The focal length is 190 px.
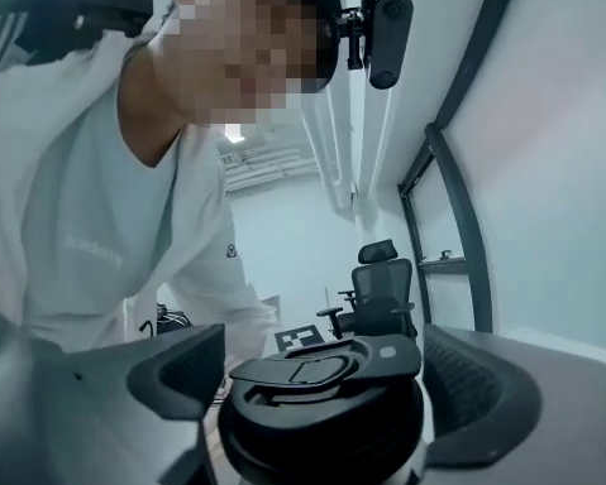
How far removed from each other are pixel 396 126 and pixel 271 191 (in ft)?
8.72

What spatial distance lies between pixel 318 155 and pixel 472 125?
1.18m

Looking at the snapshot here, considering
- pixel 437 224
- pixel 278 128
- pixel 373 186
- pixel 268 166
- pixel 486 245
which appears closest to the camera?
pixel 486 245

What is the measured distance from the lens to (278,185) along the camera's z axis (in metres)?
3.36

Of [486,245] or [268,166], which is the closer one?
[486,245]

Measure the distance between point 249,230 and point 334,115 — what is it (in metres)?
2.60

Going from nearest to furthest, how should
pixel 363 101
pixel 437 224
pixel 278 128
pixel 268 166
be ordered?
1. pixel 363 101
2. pixel 437 224
3. pixel 278 128
4. pixel 268 166

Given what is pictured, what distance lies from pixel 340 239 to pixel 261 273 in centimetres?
143.3

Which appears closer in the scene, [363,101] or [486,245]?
[486,245]

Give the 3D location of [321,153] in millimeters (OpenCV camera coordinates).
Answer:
(157, -769, 1548)

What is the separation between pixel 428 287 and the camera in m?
1.56

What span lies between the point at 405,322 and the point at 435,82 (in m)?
1.32

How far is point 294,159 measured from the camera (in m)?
2.90

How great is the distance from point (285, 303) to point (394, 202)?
7.216ft

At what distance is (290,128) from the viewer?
7.979 ft

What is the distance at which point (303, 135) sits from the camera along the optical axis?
2603 mm

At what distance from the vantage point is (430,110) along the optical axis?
0.83 meters

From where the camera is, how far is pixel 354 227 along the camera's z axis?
9.682 ft

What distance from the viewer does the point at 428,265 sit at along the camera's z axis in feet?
4.80

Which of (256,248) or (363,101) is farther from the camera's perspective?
(256,248)

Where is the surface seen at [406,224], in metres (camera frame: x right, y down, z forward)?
(1.048, -0.183, 1.774)

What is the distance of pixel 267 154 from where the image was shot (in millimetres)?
2948

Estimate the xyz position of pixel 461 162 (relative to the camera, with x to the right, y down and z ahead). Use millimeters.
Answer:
(891, -454, 832)
